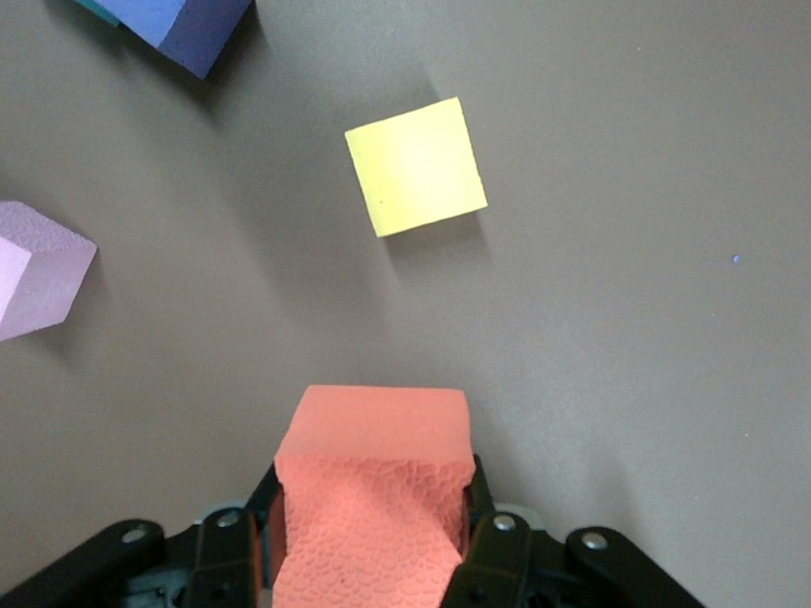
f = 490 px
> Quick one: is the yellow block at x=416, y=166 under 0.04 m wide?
No
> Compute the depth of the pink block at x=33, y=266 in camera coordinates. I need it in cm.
28.6 cm
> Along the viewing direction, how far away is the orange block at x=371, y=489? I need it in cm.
13.2 cm
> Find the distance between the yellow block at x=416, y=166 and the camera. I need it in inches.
10.4 in
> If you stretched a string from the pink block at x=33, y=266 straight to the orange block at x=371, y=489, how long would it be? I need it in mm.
271 mm
